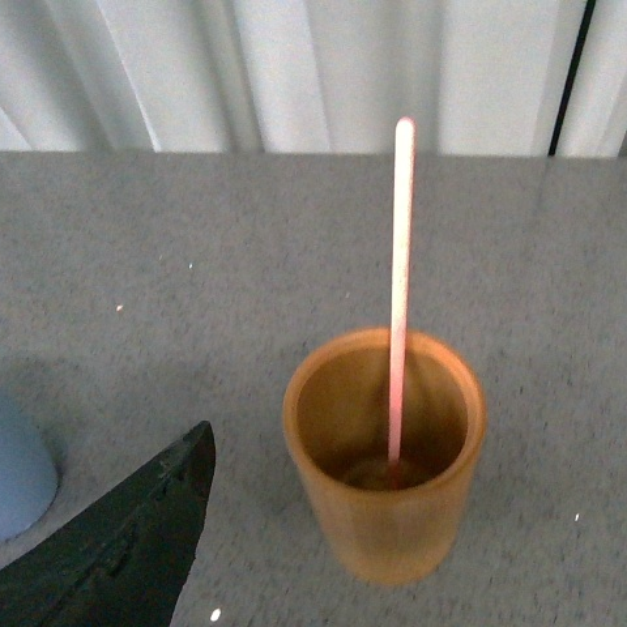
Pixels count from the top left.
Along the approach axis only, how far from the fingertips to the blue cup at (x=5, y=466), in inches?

Around 4.7in to go.

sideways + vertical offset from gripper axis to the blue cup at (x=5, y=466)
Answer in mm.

Move 205mm left and 134mm down.

